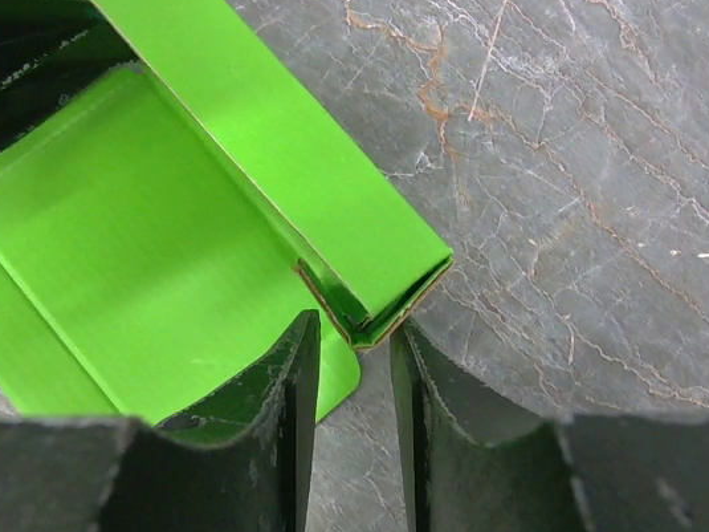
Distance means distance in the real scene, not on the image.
For the log: distance between pixel column 567, row 147 and pixel column 590, row 193?
1.9 cm

What distance is pixel column 665, row 161 from the camera at?
19.5 cm

What's the depth of pixel column 567, row 147 in this frame?
19.6 cm

How far is pixel column 388, row 157 from me, looking through this camera?
19.4 cm

